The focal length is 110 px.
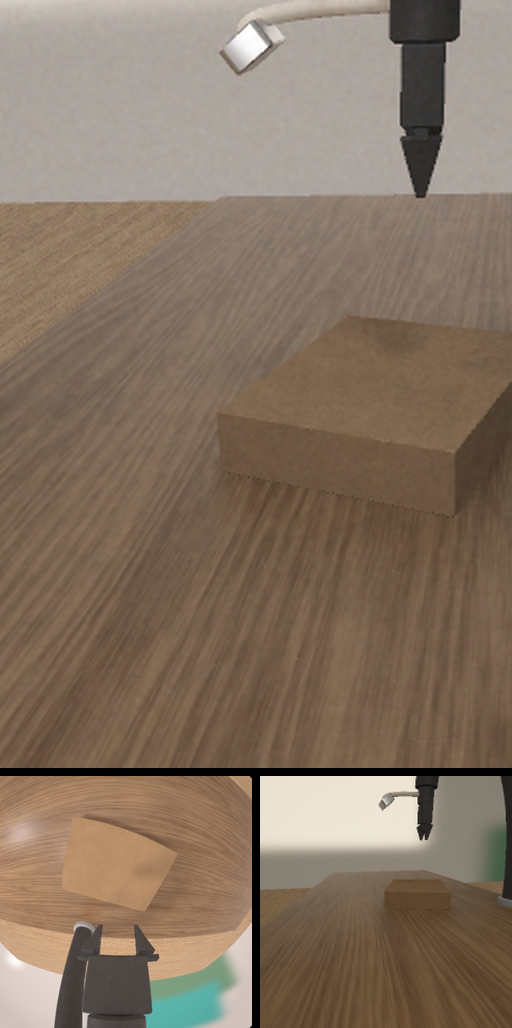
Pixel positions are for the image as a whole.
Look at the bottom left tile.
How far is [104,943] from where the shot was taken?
1.820 m

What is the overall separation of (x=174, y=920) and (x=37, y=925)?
25.19 inches

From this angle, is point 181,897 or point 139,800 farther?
point 181,897

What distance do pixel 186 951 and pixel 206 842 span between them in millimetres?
2724

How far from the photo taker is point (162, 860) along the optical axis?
24.2 centimetres

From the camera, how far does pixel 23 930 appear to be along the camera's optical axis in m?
1.645

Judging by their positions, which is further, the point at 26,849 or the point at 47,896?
the point at 47,896

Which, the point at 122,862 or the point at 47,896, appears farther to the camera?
the point at 47,896

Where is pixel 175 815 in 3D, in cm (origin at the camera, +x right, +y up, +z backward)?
(13.5, 22.1, -21.5)

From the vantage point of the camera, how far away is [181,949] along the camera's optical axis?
2.190 m

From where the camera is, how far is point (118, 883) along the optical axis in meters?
0.274

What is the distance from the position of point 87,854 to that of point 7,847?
33.4 cm

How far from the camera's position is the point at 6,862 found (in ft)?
0.764

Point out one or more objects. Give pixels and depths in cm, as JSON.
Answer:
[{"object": "box", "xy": [114, 864], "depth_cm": 24.3}]

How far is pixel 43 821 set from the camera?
19.4 centimetres

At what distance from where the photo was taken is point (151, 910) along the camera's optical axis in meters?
0.401

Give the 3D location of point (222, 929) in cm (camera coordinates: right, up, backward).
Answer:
(64.4, -18.3, -54.9)

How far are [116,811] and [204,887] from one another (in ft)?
1.236
